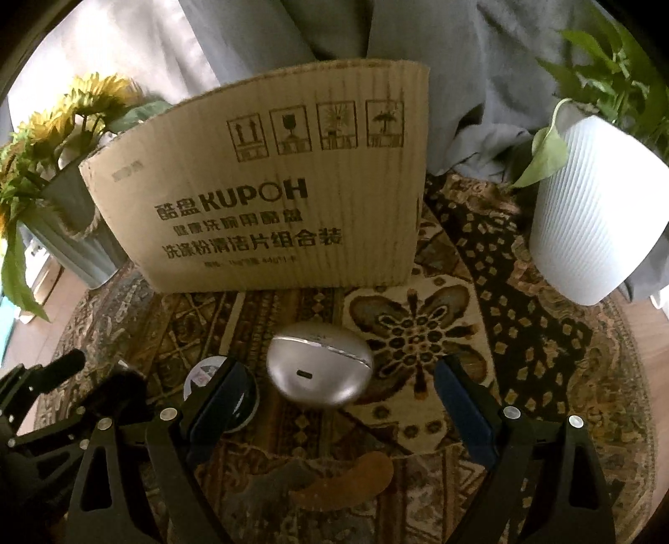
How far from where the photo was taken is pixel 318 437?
0.126m

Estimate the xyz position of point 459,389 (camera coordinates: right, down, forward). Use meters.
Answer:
(0.045, 0.038, 0.082)

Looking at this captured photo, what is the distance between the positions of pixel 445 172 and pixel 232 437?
328mm

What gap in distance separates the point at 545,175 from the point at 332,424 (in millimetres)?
192

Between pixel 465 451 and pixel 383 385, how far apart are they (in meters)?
0.065

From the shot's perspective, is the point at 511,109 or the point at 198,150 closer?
the point at 198,150

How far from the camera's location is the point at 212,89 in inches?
3.17

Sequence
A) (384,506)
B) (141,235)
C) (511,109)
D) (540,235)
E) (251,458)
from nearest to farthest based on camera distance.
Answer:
(384,506) < (251,458) < (141,235) < (540,235) < (511,109)

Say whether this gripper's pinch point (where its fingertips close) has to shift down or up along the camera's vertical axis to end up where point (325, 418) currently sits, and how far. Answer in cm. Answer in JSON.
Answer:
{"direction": "down", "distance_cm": 3.8}

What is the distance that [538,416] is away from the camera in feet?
0.360

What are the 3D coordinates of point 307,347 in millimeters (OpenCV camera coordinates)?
(-16, 32, 134)

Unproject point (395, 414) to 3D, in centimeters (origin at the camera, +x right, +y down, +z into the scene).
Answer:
(3.2, 7.2, 13.0)

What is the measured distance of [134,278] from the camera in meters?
0.233

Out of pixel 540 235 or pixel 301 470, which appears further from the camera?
pixel 540 235

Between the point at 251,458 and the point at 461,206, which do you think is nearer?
the point at 251,458

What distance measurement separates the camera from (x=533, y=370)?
0.131 m

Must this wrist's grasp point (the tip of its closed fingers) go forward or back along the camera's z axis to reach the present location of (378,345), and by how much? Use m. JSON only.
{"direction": "forward", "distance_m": 0.032}

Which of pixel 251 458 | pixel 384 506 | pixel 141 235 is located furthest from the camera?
pixel 141 235

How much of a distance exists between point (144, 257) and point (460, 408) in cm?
23.0

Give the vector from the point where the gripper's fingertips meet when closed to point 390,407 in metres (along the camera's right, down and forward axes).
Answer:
(0.029, 0.032, 0.004)

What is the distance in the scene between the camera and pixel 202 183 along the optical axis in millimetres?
120

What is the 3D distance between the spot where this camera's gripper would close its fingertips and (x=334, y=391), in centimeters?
1.8

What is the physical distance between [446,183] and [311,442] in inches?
11.22

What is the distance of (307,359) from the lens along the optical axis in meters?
0.130

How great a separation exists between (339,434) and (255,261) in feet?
0.401

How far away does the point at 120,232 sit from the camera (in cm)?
14.3

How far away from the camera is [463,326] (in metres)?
0.161
